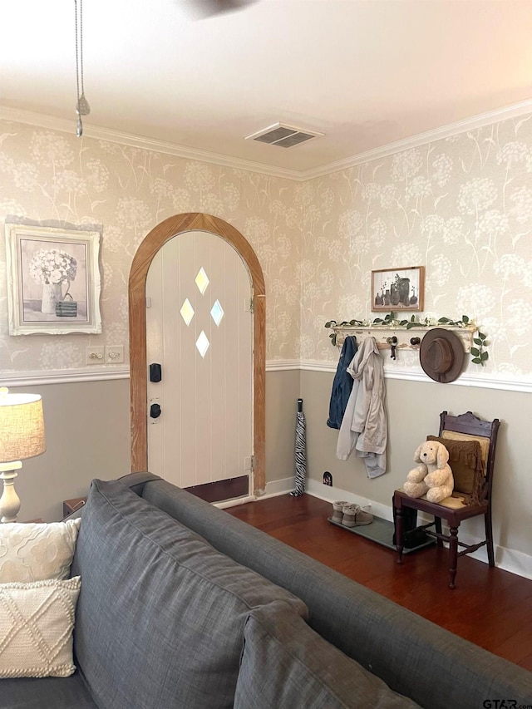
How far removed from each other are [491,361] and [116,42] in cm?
264

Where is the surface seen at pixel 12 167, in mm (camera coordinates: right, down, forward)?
(-1500, -1108, 3227)

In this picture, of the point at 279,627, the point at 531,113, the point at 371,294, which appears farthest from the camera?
the point at 371,294

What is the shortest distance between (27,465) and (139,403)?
0.80 metres

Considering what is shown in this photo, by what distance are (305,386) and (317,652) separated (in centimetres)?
365

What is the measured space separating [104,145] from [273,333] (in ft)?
6.19

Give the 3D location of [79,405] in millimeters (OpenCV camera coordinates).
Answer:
(-1204, 327, 3512)

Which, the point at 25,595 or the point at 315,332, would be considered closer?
the point at 25,595

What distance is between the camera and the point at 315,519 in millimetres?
4059

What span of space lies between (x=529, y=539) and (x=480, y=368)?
103 centimetres

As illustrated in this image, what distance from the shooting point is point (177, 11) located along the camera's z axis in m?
2.16

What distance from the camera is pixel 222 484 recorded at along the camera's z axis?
4.28 m

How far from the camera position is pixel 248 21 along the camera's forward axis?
2.24 meters

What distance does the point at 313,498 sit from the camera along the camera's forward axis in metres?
4.54

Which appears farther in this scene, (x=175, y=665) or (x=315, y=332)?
(x=315, y=332)

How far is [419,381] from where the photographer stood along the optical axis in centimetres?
372

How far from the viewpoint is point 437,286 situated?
361 centimetres

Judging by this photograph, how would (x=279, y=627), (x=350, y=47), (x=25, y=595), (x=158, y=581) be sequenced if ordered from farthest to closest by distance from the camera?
(x=350, y=47)
(x=25, y=595)
(x=158, y=581)
(x=279, y=627)

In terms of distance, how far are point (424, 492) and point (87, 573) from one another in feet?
7.17

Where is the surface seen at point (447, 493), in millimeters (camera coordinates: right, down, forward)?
(1050, 802, 3146)

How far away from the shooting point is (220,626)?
117cm

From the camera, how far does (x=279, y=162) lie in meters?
4.27
